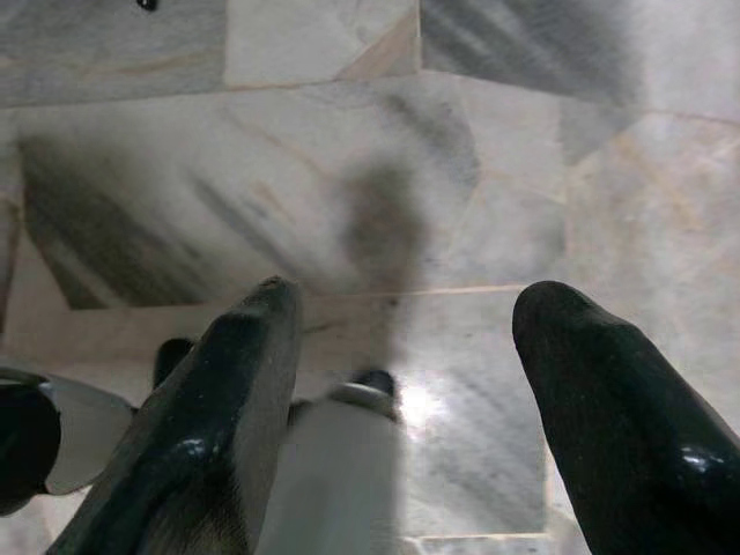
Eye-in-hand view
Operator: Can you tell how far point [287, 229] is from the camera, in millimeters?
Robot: 655 millimetres
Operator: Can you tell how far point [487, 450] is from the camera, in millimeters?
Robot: 613 millimetres
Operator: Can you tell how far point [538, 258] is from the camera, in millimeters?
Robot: 637 millimetres
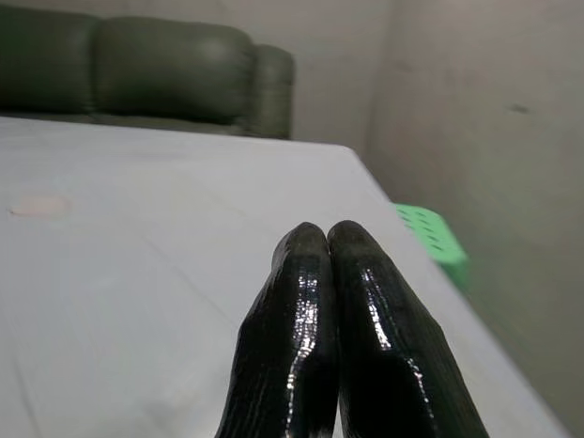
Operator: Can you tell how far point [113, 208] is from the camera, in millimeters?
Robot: 397 millimetres
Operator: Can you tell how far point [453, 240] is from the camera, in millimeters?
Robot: 802 millimetres
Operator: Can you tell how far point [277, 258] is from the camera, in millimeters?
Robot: 85 millimetres
